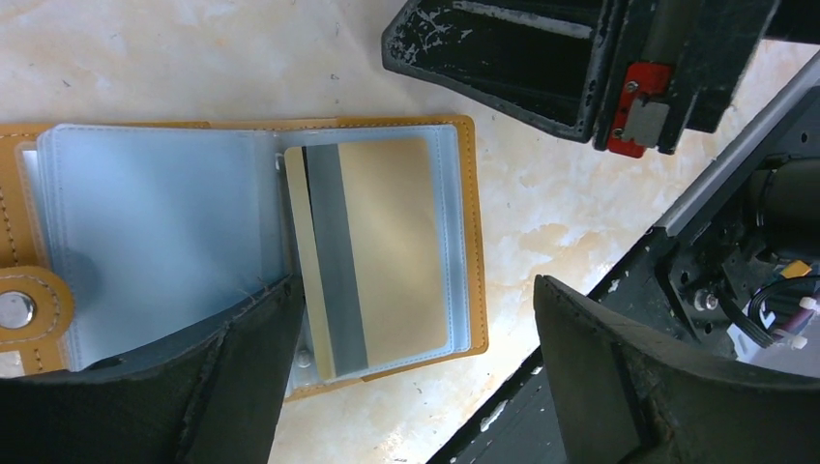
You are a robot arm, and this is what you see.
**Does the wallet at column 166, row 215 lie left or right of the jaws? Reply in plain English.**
That's left.

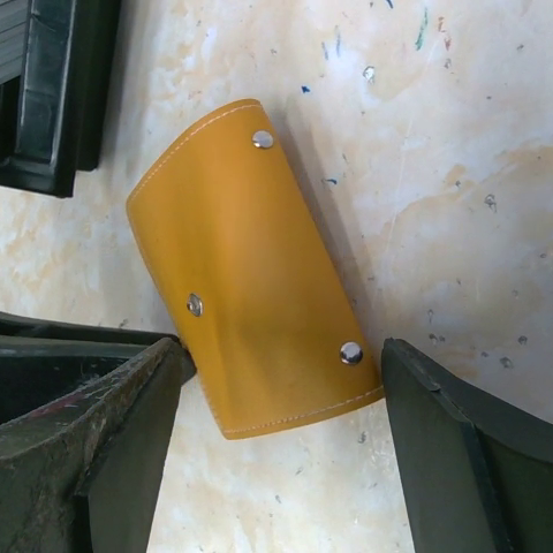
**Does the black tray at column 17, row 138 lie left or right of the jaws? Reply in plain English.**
That's left.

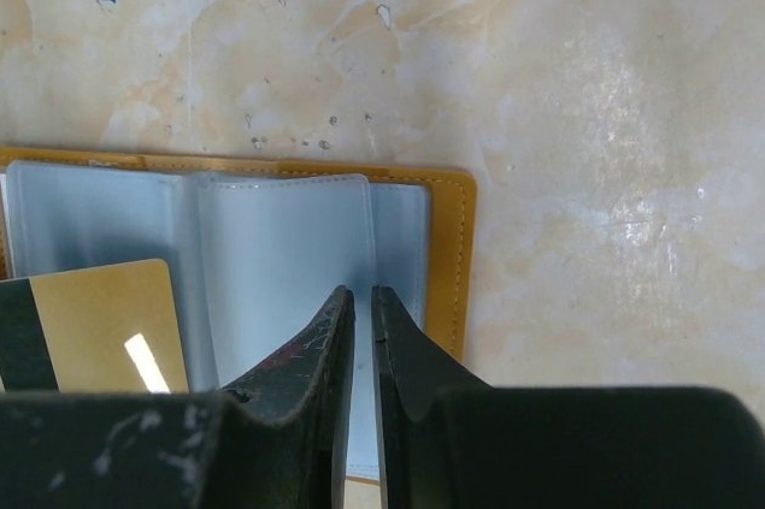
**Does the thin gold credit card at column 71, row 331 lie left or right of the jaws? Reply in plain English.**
That's left.

